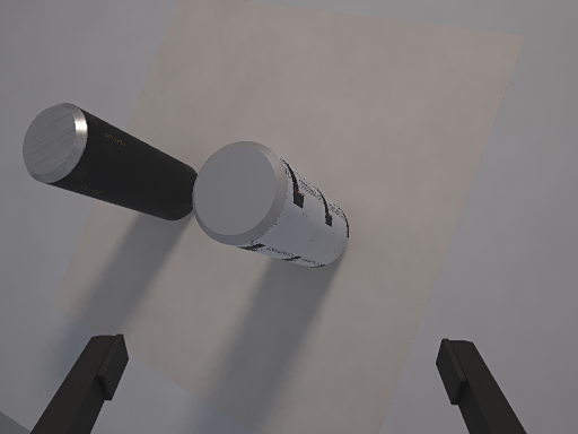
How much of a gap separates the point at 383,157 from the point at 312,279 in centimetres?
10.7

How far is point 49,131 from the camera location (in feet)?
0.86

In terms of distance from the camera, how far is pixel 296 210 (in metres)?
0.21

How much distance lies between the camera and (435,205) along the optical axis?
0.981 ft

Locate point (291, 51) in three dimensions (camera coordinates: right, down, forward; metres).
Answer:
(0.002, -0.145, 0.369)

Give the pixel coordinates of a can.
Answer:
(266, 207)

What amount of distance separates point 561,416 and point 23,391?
44.8 centimetres

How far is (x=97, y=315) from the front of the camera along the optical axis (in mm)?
390

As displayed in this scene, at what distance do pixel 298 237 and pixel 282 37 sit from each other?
8.80 inches

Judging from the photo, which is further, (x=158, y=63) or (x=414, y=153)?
(x=158, y=63)

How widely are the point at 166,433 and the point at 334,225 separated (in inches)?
8.78

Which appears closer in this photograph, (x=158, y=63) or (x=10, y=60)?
(x=158, y=63)

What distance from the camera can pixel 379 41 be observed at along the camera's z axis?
1.115 feet

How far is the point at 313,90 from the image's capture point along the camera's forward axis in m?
0.35

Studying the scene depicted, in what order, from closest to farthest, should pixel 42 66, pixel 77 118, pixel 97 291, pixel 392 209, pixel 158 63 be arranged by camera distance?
pixel 77 118 < pixel 392 209 < pixel 97 291 < pixel 158 63 < pixel 42 66

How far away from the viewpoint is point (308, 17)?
36.9cm

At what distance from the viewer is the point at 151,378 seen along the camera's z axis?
35.6 centimetres

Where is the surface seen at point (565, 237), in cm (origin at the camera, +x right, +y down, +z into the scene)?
(17.5, 1.3, 26.6)
